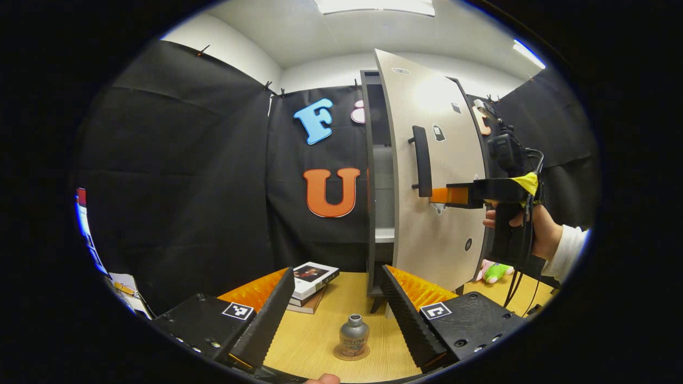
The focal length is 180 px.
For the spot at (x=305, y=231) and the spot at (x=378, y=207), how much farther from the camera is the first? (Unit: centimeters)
~43.8 centimeters
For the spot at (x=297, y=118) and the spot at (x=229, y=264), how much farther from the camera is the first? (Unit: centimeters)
~32.6 centimeters
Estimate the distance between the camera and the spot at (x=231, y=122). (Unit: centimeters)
~72.7 centimeters
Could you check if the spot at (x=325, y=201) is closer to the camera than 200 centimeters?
Yep
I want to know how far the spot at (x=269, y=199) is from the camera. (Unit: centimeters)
~93.2 centimeters
